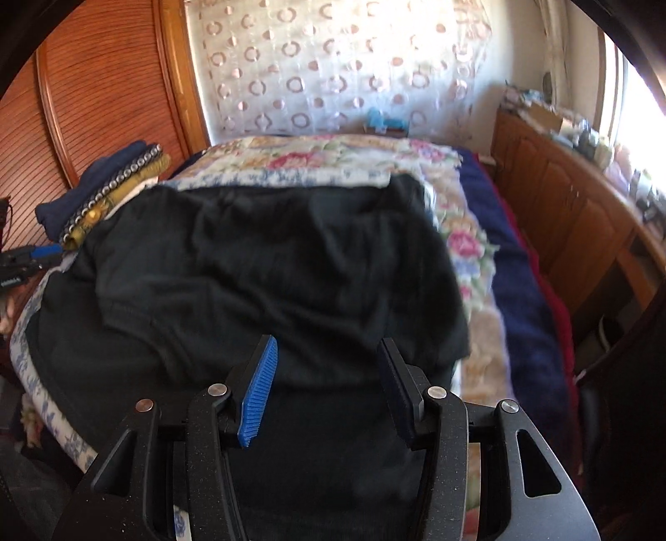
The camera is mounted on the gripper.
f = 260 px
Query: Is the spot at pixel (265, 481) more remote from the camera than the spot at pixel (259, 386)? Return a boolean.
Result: True
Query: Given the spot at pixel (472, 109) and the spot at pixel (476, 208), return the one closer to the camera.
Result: The spot at pixel (476, 208)
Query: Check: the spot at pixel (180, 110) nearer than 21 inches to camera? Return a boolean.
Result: False
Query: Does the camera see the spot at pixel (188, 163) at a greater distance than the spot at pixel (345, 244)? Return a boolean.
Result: True
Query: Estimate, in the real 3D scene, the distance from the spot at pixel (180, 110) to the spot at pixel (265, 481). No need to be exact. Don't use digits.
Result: Sixty-one inches
